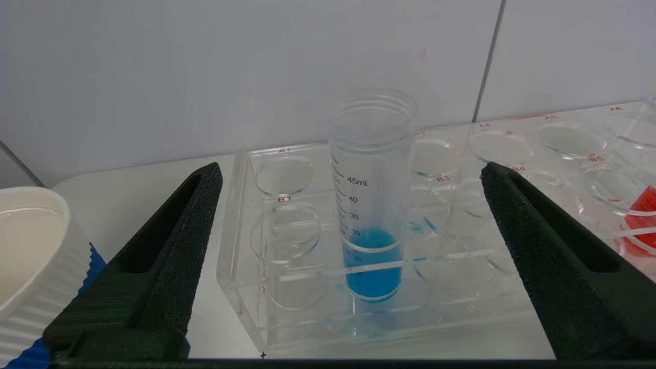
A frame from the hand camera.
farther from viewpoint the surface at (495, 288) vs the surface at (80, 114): the surface at (80, 114)
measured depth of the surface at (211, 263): 23.9cm
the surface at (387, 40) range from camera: 24.7cm
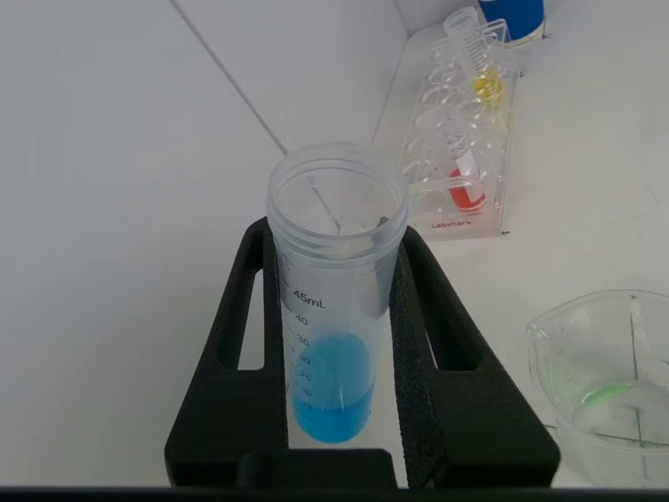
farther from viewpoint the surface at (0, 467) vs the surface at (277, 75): the surface at (277, 75)
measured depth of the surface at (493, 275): 41.3cm
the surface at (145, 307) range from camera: 30.5cm
